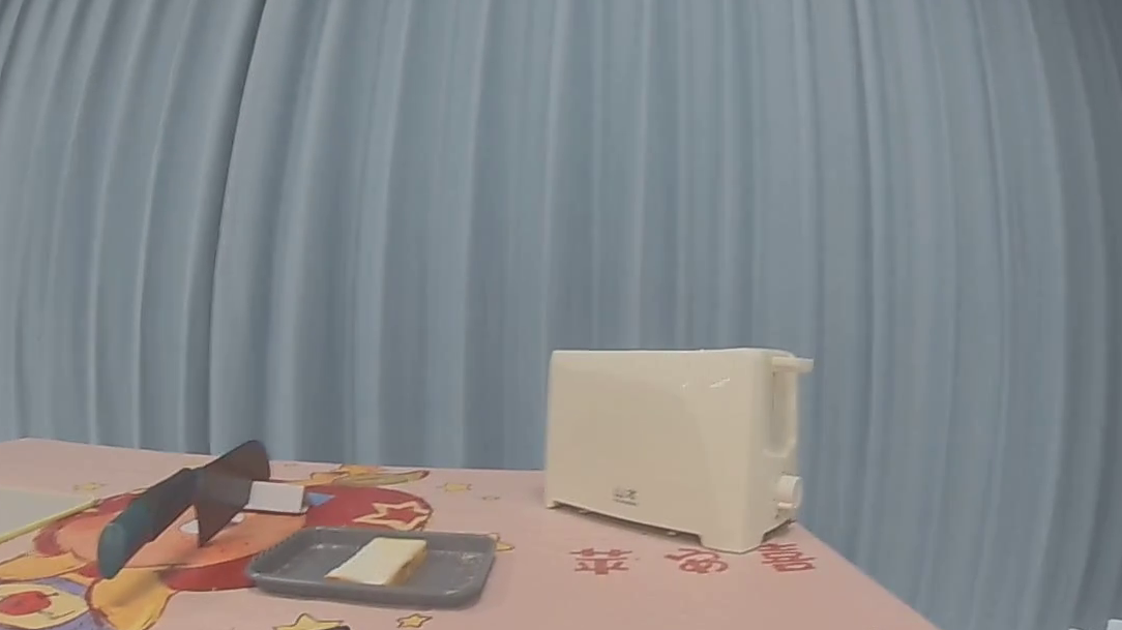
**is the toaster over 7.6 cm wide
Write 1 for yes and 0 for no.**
1

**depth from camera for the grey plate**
36.9 cm

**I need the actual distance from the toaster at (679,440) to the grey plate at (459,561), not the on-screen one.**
19.7 cm

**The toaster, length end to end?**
23.8 cm

